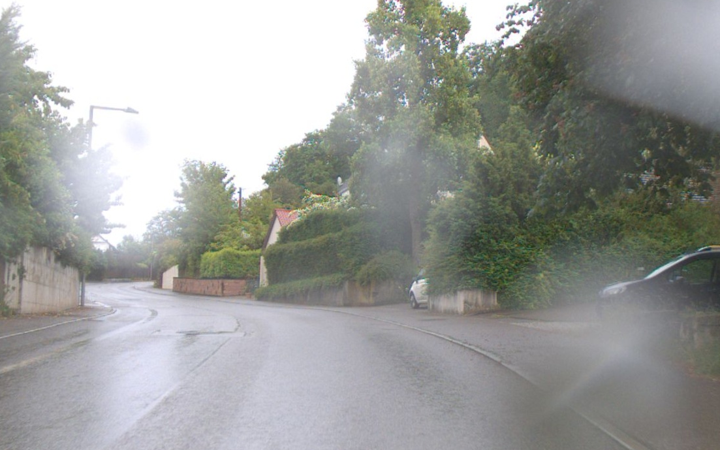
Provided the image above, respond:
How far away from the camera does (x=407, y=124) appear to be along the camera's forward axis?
151ft

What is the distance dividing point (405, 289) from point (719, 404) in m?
36.0

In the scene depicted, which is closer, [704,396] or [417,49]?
[704,396]

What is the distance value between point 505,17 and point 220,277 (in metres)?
63.7

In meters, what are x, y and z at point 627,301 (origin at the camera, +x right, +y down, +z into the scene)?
(4.66, 1.27, 18.29)

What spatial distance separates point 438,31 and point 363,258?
10.4 metres

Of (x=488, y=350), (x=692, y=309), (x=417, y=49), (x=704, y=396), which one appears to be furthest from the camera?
(x=417, y=49)

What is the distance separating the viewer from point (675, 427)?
8.50m

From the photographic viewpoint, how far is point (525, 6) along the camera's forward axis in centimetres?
1784

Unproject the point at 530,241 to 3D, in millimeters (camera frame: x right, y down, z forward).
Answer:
(4977, 474, 30703)

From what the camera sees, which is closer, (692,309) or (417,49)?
(692,309)

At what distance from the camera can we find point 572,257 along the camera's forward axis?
31351 millimetres

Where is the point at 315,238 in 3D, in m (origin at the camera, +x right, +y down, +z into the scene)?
(-2.29, 0.63, 54.65)

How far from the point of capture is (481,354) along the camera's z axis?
14.7 m

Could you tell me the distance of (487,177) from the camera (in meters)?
30.8

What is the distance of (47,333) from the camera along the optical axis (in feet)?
61.1

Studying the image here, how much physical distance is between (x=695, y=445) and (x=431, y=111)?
39380 mm

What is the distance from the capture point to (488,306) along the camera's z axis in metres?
30.0

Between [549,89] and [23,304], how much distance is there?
563 inches

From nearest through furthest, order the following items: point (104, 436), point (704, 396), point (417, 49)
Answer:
1. point (104, 436)
2. point (704, 396)
3. point (417, 49)

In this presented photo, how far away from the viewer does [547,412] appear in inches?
372

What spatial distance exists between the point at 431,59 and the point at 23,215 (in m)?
28.2

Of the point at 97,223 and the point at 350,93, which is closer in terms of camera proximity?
the point at 97,223
